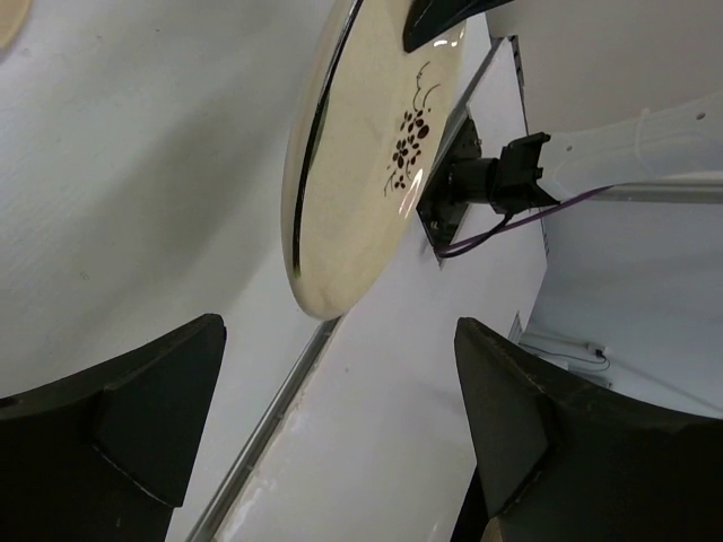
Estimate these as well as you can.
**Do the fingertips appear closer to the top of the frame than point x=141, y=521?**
yes

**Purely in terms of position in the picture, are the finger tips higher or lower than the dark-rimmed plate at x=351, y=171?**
lower

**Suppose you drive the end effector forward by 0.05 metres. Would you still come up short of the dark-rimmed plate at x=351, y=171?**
yes

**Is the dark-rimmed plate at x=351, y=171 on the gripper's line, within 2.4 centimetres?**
yes

